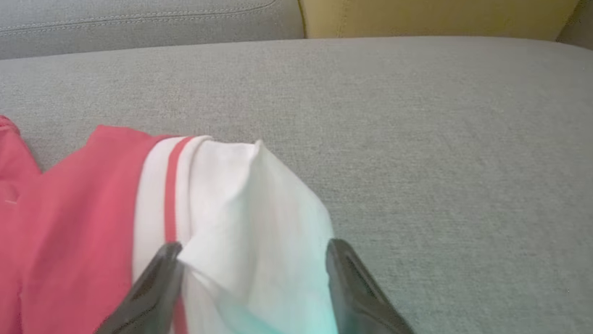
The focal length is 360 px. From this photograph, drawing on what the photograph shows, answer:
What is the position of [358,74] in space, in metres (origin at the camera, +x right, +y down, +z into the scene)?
(0.046, -0.069, 0.294)

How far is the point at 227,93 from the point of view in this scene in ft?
0.860

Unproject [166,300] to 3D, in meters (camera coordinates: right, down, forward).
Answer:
(-0.032, 0.033, 0.082)

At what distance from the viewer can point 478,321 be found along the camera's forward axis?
0.155 m

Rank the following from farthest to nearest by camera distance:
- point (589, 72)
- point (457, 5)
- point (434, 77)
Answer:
point (457, 5)
point (589, 72)
point (434, 77)

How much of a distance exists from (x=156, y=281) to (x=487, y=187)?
190 mm

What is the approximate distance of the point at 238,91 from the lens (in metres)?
0.265

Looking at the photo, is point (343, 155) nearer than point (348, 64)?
Yes

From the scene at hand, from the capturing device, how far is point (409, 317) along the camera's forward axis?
0.153 m

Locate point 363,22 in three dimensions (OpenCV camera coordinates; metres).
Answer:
(0.076, -0.166, 0.460)

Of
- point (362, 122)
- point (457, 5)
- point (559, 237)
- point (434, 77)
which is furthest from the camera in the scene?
point (457, 5)

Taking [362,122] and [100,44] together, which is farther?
[100,44]

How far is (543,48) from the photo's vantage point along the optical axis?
374 mm

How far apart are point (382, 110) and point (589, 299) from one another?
0.499 feet

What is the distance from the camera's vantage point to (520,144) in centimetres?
24.3

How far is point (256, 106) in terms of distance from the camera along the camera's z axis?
0.252 m

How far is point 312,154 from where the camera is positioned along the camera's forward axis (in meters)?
0.219

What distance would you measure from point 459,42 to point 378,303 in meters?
0.343

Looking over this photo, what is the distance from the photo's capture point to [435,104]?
0.267 meters

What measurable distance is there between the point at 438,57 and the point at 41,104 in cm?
31.2

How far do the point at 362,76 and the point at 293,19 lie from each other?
28.2cm

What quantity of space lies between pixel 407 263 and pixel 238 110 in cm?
14.5
